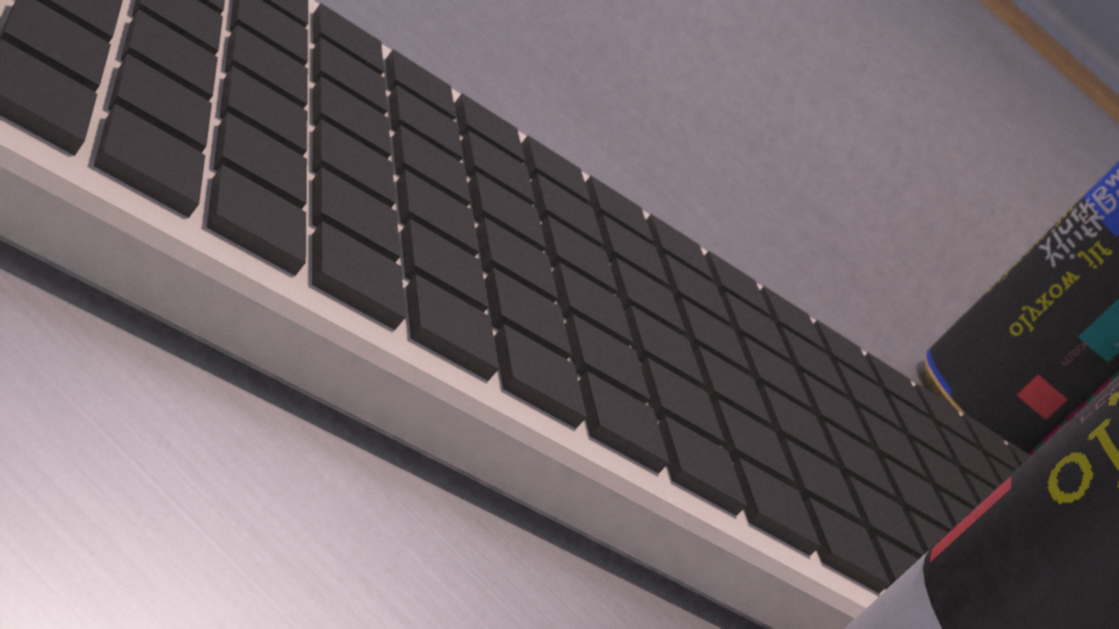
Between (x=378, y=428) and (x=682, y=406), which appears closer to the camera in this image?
(x=378, y=428)

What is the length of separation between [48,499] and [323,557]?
1.66 inches

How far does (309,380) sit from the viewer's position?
0.796 ft

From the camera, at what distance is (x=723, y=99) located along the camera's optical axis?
1.978 feet

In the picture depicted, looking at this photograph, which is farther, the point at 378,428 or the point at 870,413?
the point at 870,413

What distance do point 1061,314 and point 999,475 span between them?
0.077m

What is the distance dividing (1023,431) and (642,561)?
23.1 cm

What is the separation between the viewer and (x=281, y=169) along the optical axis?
0.261 meters

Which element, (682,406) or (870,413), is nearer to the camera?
(682,406)

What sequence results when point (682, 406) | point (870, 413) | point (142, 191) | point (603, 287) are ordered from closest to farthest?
point (142, 191)
point (682, 406)
point (603, 287)
point (870, 413)

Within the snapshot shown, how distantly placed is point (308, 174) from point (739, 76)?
408 millimetres

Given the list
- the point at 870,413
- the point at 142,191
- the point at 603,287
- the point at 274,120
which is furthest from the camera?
the point at 870,413

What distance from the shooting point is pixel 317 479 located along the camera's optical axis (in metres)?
0.231

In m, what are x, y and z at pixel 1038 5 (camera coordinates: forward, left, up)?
(3.016, -0.938, 0.606)

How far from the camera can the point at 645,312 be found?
0.325 meters

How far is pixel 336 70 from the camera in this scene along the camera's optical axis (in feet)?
1.019

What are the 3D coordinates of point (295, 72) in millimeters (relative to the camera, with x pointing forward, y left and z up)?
(296, 51, 47)

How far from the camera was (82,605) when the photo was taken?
181 mm

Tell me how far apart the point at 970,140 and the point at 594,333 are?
735 millimetres

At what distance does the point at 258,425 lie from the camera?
9.12 inches

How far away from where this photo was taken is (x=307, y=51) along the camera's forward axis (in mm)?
308

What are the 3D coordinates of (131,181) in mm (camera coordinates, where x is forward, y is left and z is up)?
(230, 64, 20)

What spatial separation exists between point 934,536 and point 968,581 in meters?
0.102
